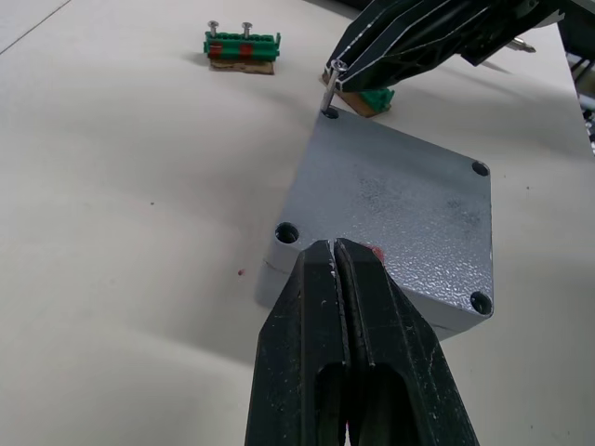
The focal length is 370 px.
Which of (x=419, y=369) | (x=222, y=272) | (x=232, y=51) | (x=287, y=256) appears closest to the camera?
(x=419, y=369)

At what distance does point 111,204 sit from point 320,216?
10.6 cm

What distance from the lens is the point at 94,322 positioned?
0.461 feet

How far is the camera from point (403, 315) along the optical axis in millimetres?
66

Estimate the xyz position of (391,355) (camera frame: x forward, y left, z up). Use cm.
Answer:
(5.8, -1.5, -2.1)

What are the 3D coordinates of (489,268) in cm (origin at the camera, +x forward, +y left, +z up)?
(12.8, -6.7, -1.6)

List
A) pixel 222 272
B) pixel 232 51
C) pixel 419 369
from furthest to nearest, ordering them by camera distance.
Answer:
pixel 232 51
pixel 222 272
pixel 419 369

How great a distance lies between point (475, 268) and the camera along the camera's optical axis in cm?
12.7

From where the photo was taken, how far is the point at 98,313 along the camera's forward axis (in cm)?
14.3

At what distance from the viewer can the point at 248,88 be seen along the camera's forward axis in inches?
9.34

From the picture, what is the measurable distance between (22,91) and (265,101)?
0.135 meters

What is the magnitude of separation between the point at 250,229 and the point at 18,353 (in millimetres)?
101

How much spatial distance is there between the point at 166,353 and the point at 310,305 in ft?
0.318

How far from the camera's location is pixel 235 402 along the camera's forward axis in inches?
5.27

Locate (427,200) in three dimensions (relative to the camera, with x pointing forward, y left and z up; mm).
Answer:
(142, -50, 8)

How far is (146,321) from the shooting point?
0.145m

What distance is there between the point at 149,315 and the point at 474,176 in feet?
0.478

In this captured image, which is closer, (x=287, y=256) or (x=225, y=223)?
(x=287, y=256)

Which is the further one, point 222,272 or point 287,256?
point 222,272

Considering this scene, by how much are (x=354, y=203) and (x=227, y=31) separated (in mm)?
206

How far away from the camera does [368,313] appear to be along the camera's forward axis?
6.5cm

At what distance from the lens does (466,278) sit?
0.124 meters

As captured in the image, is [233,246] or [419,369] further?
[233,246]
